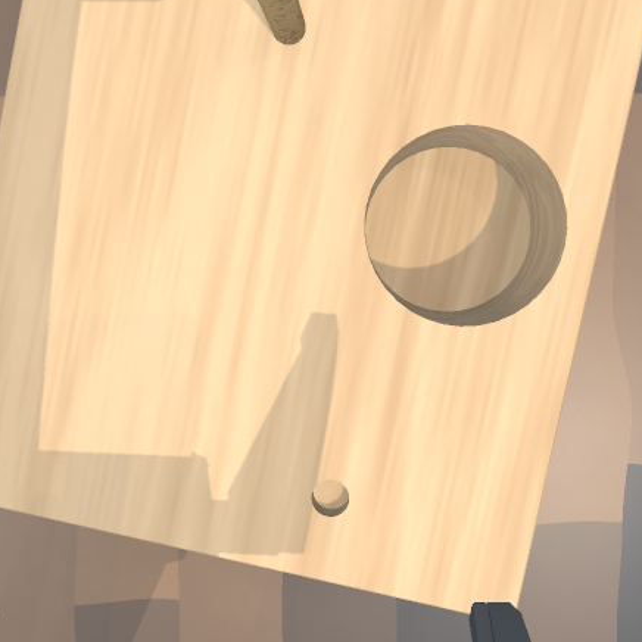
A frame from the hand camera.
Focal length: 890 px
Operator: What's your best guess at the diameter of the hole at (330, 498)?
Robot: about 0.010 metres
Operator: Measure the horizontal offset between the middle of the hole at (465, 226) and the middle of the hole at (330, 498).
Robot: about 0.079 metres
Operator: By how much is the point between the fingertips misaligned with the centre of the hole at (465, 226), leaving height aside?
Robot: about 0.068 metres
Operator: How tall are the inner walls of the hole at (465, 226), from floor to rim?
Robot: about 0.052 metres
